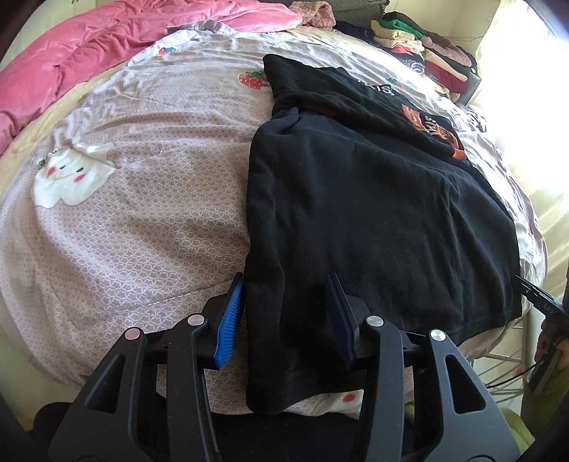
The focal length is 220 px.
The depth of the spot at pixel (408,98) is 39.7 cm.
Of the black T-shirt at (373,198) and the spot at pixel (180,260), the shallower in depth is the spot at pixel (180,260).
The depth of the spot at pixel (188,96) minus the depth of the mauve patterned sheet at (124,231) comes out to 10.7 cm.
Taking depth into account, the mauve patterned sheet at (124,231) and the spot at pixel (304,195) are 11.7 cm apart.
